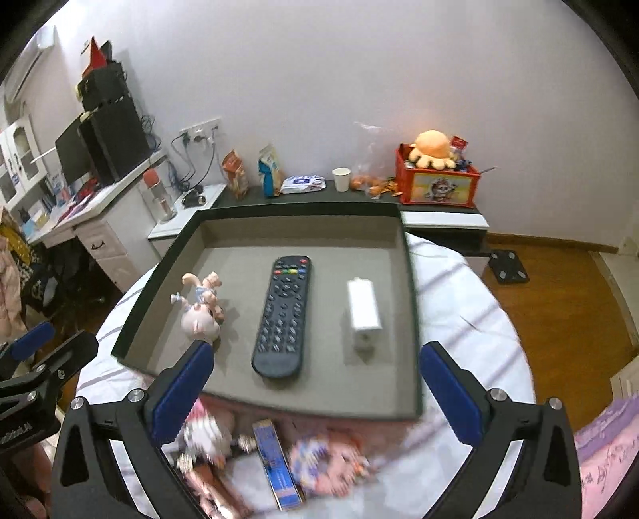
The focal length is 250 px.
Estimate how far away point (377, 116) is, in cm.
84.5
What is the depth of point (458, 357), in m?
0.195
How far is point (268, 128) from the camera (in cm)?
93.4
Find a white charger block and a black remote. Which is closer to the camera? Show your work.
White charger block: at (364, 316), depth: about 19.6 cm
Black remote: at (280, 334), depth: about 21.7 cm
Comparison: 19.6 < 21.7
Closer: white charger block
